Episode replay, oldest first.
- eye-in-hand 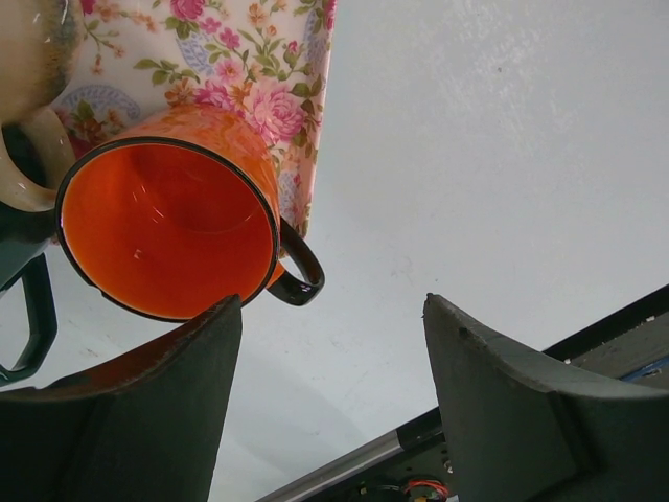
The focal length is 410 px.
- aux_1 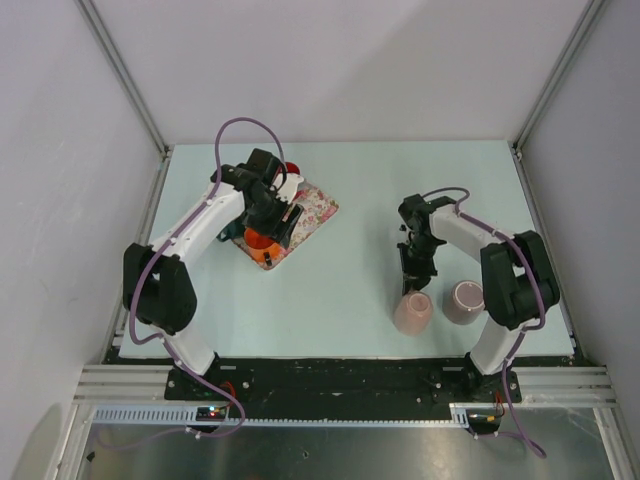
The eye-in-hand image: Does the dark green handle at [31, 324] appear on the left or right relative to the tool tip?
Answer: Left.
